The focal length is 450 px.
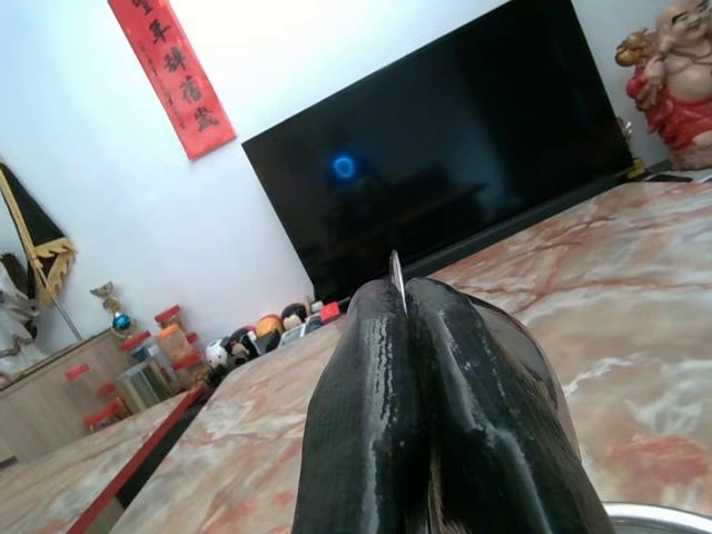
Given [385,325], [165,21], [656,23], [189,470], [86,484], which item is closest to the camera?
[385,325]

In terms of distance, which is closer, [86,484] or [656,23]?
[86,484]

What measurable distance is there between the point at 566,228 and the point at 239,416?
61.4 centimetres

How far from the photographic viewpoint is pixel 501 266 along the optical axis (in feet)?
2.39

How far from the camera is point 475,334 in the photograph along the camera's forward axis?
68 mm

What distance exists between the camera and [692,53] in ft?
4.04

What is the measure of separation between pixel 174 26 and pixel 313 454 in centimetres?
179.3

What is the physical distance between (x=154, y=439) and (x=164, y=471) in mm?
204

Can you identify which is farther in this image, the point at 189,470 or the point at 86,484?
the point at 86,484

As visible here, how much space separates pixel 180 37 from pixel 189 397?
4.067ft

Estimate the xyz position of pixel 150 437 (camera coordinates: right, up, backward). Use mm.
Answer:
(-363, -315, -790)

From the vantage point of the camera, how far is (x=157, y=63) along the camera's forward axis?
155.2 centimetres

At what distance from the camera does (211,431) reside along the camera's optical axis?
26.28 inches

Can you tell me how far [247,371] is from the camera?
34.99 inches

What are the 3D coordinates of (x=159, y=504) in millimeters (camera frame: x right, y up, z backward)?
(-231, -288, -523)

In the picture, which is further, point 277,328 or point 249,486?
point 277,328

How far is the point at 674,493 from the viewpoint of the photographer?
0.776 feet

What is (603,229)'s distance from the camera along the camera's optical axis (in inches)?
25.87

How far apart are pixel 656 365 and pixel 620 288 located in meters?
0.16

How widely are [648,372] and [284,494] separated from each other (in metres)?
0.33

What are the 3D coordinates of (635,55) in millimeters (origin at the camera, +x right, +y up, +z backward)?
(826, 606, -1289)

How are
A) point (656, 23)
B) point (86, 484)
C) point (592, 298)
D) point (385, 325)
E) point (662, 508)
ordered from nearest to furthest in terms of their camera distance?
point (385, 325) → point (662, 508) → point (592, 298) → point (86, 484) → point (656, 23)

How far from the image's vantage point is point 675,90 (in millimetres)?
1242
